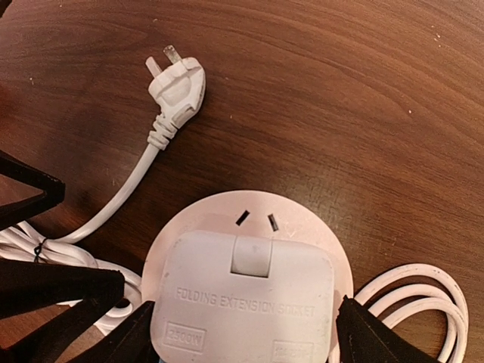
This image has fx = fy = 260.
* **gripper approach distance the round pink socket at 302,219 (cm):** 3
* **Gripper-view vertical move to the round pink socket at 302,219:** up
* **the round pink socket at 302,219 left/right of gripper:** right
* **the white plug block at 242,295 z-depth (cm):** 8
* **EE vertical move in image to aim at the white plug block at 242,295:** up
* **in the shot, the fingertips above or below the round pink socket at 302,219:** below
